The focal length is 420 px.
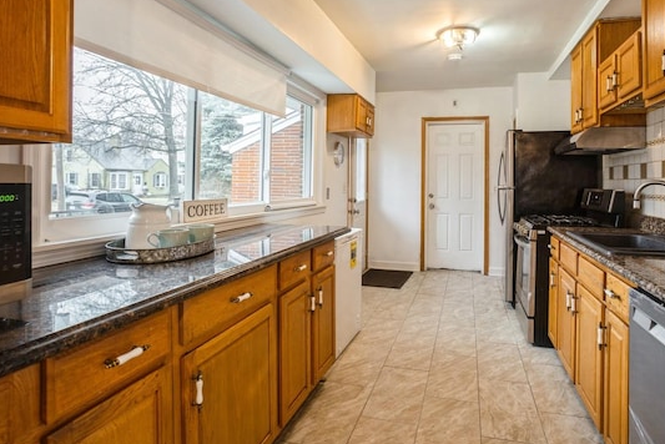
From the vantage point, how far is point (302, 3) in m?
2.66

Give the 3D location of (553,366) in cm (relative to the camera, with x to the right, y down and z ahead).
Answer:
(145, 94, 267)

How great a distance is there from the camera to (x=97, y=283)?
124 cm

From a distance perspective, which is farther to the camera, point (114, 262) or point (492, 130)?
point (492, 130)

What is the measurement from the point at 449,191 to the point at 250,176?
3.27m

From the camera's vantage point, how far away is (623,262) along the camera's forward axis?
1565 millimetres

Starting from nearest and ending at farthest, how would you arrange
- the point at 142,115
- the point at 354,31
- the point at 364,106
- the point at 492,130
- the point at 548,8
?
the point at 142,115
the point at 548,8
the point at 354,31
the point at 364,106
the point at 492,130

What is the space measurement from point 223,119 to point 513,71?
3.32 metres

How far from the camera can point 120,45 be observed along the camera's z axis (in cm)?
172

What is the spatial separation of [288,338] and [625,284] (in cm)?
138

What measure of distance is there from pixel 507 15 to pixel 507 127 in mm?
2307

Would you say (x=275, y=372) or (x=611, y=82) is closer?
(x=275, y=372)

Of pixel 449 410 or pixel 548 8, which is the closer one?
pixel 449 410

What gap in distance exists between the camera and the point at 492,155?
5.19 m

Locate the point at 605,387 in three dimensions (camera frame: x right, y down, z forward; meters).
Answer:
(1.15, 0.70, 1.71)

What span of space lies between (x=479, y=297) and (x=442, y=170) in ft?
6.25

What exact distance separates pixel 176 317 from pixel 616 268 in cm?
155

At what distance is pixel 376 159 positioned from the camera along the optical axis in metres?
5.66

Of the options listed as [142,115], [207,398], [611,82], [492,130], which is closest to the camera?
[207,398]

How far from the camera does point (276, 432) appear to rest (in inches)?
71.0

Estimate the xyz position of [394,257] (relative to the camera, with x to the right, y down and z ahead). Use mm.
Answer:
(854, 482, 5648)

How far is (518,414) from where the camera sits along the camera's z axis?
2.12 meters

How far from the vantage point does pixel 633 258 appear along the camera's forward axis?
1.64 metres
